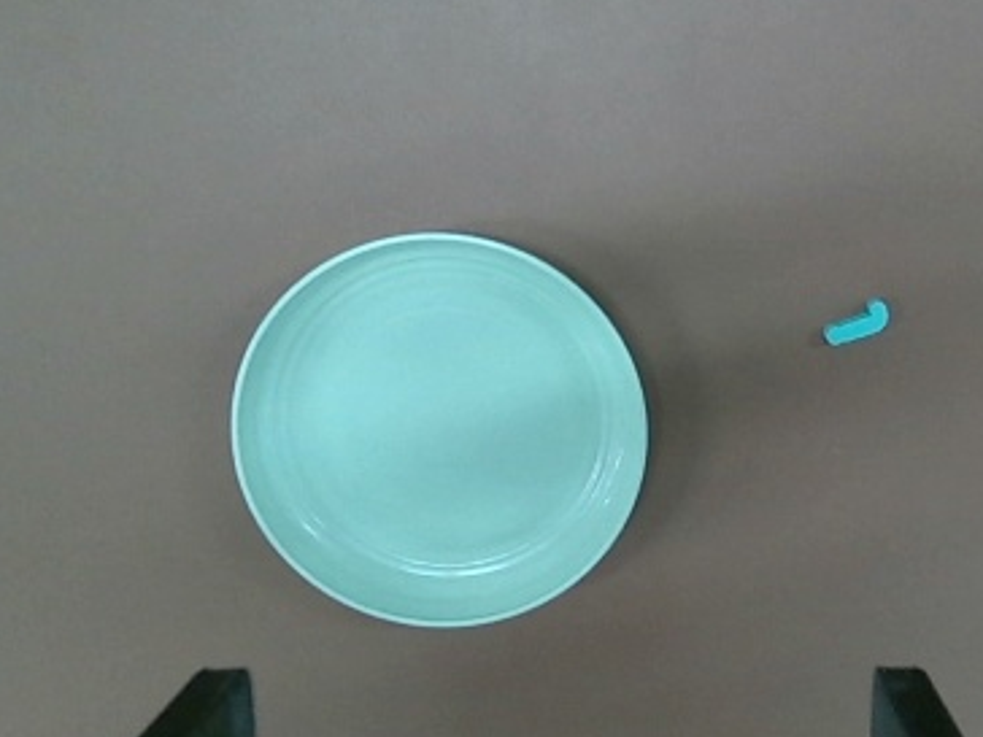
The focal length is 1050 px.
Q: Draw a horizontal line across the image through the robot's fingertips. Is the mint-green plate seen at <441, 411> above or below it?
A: above
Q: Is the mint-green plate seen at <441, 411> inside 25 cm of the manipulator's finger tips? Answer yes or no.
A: no
